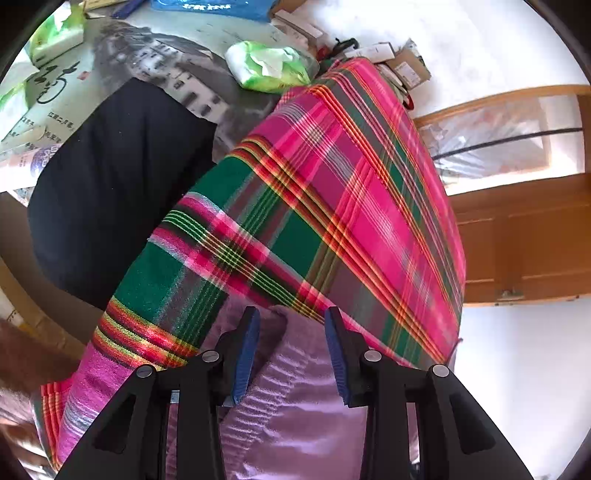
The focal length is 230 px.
The z-distance from the camera to the spot at (432,307) is 14 inches.
Of the two, the spot at (306,422) and the spot at (253,397), the one nearest the camera is the spot at (253,397).
The distance from the camera to the spot at (342,390) comes out to 3 inches.
Looking through the camera, the spot at (328,264) is about 7 inches away.
The vector from the spot at (257,144) to the spot at (253,397) has a length of 7 inches.
Seen from the camera, the spot at (257,144) lies at a depth of 6 inches.
A straight line from the spot at (432,307) to the spot at (306,422) would be 13 inches long.
